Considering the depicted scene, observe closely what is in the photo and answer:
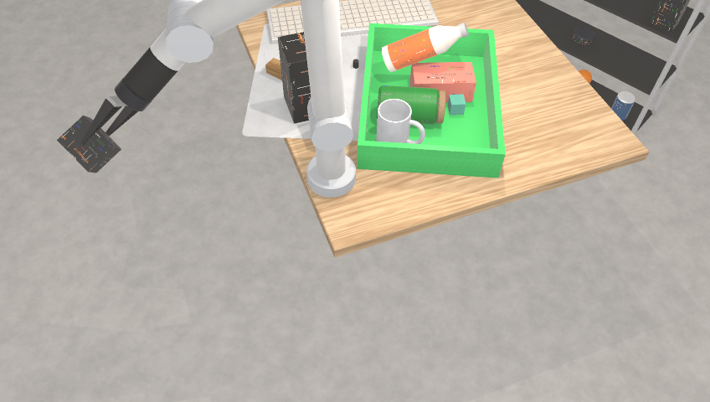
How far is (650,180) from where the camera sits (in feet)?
8.41

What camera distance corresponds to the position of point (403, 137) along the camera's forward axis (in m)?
1.33

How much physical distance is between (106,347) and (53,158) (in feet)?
3.04

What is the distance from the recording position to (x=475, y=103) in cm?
146.7

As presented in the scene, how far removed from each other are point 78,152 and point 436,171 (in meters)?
0.70

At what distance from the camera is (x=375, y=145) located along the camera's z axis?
128.7 cm

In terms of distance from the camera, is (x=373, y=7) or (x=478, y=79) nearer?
(x=478, y=79)

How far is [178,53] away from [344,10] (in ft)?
2.27

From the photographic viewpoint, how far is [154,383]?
2026mm

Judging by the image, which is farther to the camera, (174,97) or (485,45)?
(174,97)

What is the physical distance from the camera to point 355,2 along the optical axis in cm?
168.0

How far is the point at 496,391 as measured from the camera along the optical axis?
2.02 meters

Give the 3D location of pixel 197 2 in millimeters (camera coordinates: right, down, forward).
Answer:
(-267, -335, 1069)

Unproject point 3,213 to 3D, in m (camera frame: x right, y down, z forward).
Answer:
(-1.348, 0.050, 2.423)

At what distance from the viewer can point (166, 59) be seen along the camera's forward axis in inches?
42.13

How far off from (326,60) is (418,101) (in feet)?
1.24

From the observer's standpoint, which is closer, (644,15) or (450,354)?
(450,354)
